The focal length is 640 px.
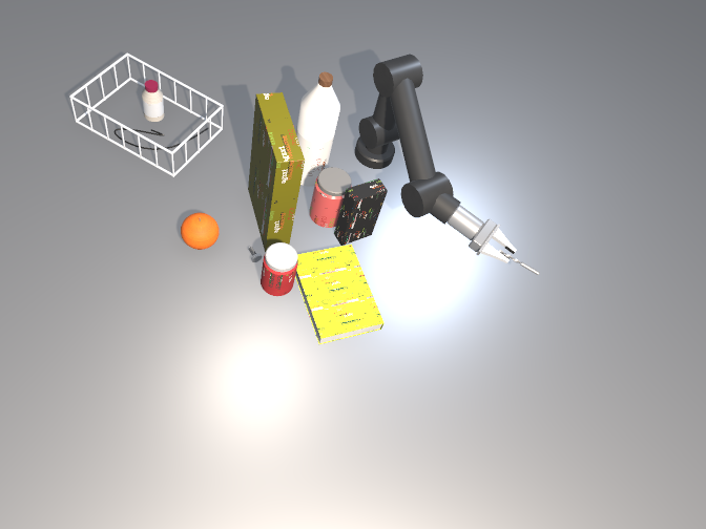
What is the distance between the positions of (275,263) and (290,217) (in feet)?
0.387

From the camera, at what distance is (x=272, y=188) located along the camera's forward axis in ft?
4.227

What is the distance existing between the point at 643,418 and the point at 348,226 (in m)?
0.793

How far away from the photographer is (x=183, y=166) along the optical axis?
1.551m

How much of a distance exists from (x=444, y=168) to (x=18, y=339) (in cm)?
107.8

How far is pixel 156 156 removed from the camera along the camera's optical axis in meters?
1.509

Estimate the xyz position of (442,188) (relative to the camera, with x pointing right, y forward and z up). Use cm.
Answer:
(19.4, 138.0, 16.5)

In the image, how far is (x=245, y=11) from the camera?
1.915 metres

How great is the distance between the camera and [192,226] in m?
1.386

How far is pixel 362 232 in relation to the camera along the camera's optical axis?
1.518 meters

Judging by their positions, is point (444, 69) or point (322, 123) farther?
point (444, 69)

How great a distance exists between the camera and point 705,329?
1.590m

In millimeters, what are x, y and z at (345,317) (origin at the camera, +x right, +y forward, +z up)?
(-17, 1383, -114)

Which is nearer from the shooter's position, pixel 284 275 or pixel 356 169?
pixel 284 275

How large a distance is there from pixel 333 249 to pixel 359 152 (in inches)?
12.36

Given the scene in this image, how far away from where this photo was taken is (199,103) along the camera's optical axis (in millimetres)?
1679

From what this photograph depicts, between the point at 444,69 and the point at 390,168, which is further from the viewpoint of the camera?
the point at 444,69
